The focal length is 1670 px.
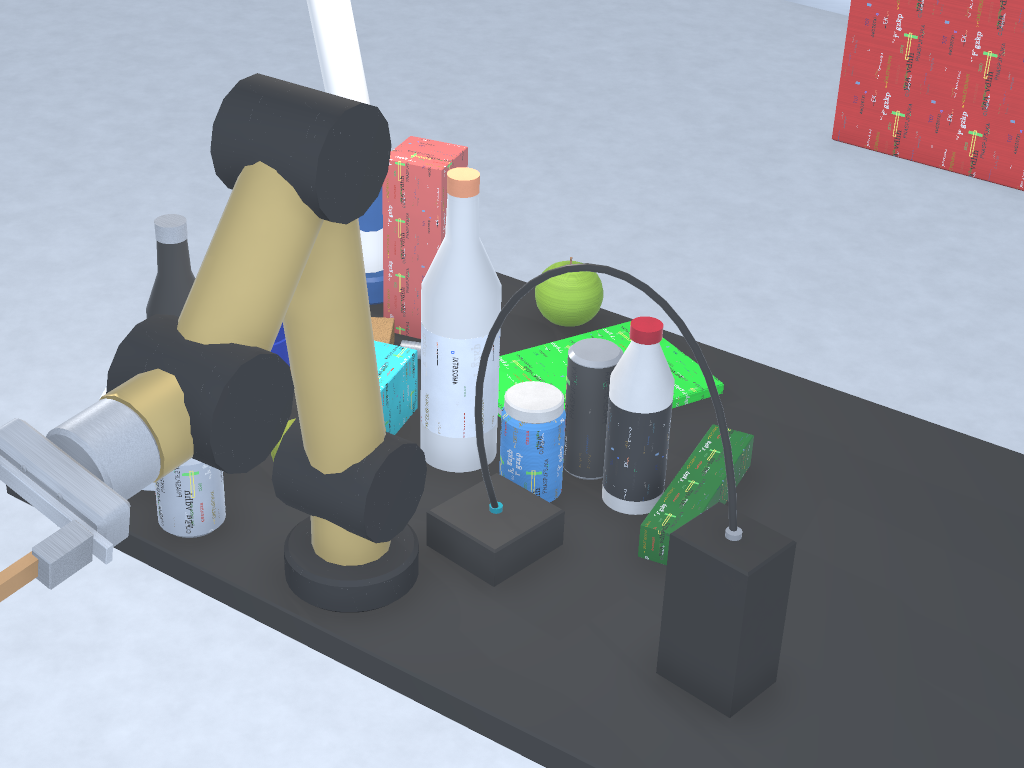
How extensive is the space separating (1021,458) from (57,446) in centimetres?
100.1

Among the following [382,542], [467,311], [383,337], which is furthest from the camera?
[383,337]

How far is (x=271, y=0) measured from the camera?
4743 millimetres

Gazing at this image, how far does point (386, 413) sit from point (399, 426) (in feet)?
0.15

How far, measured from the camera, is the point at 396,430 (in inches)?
66.60

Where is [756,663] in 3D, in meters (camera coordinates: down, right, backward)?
(0.225, 0.197, -1.341)

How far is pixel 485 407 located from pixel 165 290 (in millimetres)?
325

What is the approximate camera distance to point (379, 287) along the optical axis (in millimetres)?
1915

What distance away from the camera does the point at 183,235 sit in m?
1.57

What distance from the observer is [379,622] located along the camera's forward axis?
4.712 ft

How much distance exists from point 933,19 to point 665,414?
2464 millimetres

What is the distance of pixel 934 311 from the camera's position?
3254 millimetres

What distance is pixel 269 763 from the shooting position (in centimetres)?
213.8

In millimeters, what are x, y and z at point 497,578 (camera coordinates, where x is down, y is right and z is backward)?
(172, -13, -1479)

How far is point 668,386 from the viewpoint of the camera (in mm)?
1527

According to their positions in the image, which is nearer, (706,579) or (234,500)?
(706,579)

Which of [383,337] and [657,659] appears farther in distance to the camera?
[383,337]
